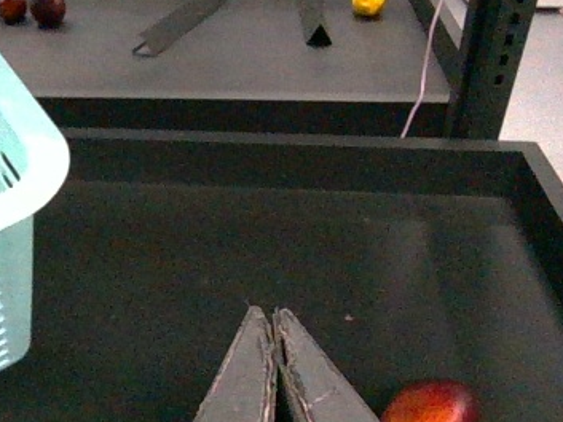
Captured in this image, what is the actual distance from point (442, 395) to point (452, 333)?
0.427ft

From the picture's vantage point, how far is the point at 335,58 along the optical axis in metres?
1.158

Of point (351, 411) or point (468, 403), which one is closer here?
point (351, 411)

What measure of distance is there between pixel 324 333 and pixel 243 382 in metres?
0.563

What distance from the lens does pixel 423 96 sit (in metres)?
0.887

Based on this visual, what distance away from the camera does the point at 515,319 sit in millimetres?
662

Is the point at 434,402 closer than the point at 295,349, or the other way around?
the point at 295,349

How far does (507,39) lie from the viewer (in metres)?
0.738

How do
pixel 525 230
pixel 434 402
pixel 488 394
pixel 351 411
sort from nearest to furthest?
pixel 351 411 → pixel 434 402 → pixel 488 394 → pixel 525 230

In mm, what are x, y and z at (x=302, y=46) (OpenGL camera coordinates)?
(37, 311, -1199)

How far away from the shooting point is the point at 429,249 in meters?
0.746

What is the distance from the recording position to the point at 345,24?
4.244ft

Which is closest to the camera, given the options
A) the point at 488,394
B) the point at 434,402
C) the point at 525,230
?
the point at 434,402

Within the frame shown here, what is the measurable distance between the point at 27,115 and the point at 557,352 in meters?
0.548

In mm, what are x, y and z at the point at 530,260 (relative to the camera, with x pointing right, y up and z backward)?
(275, -54, -739)

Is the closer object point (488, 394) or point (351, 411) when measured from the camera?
point (351, 411)

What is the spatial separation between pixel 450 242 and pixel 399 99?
0.228 metres

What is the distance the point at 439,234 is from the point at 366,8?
2.313 ft

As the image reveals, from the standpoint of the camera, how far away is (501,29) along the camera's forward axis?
73.0 centimetres

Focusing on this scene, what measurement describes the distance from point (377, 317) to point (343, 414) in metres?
0.592

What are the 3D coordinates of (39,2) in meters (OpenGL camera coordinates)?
(-0.499, 0.431, -1.249)

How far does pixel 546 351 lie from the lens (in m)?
0.630

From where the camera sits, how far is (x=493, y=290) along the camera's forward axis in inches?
27.39
